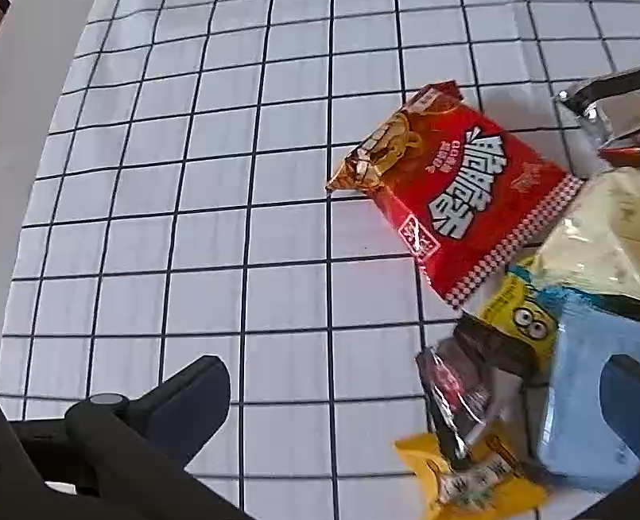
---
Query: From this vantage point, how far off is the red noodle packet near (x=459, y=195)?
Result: Estimated at 294 millimetres.
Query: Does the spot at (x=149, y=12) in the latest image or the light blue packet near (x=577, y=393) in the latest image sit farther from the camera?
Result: I'd go with the spot at (x=149, y=12) in the latest image.
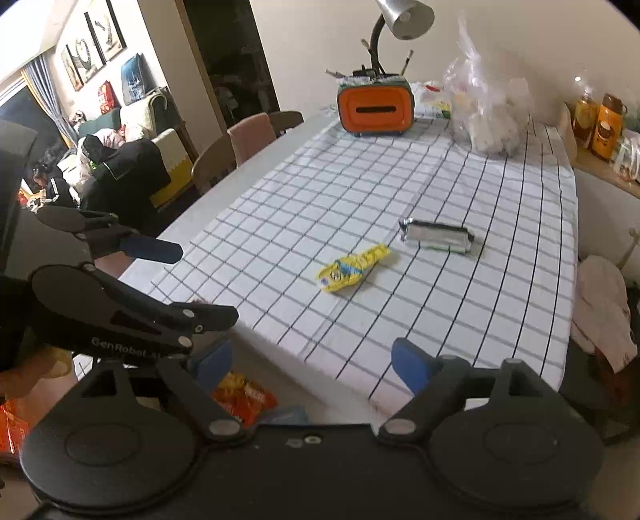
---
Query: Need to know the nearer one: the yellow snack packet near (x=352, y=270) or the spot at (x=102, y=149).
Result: Closer: the yellow snack packet near (x=352, y=270)
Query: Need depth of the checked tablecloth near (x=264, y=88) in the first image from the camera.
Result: Approximately 387 millimetres.
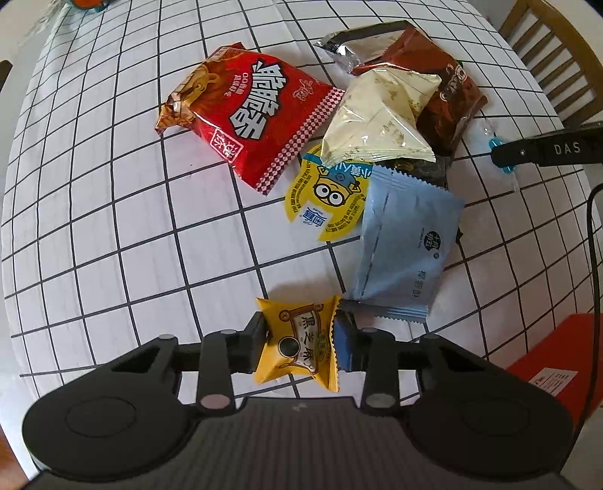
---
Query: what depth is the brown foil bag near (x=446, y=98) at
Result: Around 165 millimetres.
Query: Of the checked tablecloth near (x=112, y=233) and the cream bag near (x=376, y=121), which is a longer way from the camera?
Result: The checked tablecloth is farther.
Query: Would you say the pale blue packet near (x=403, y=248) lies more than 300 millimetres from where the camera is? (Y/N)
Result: N
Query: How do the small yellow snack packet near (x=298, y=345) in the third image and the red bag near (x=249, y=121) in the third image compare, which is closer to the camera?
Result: The small yellow snack packet is closest.
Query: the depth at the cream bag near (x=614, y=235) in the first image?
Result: Roughly 240 millimetres from the viewpoint.
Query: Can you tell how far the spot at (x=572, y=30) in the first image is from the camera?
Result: Close to 364 millimetres.
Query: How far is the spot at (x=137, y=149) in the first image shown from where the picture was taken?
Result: The spot at (x=137, y=149) in the first image shown sits about 386 millimetres away.
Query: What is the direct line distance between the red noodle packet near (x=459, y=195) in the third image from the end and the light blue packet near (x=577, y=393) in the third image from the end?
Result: They're about 114 millimetres apart.
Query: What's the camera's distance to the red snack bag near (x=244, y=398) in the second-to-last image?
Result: Its depth is about 287 millimetres.
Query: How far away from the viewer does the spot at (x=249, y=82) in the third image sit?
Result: The camera is 163 millimetres from the spot at (x=249, y=82) in the third image.
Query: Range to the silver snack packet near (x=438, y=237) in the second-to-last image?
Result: It's 430 millimetres away.
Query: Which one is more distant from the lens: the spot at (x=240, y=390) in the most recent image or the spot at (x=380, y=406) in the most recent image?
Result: I'd go with the spot at (x=240, y=390) in the most recent image.
